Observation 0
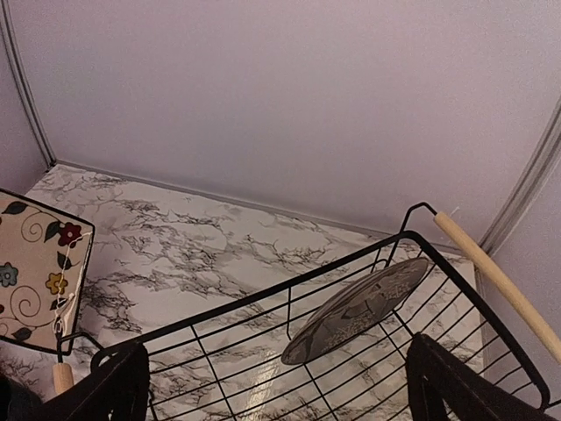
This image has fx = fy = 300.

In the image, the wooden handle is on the right.
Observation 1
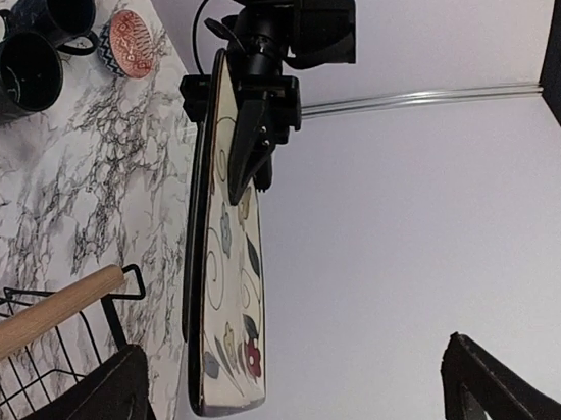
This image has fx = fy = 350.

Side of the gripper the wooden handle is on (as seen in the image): left
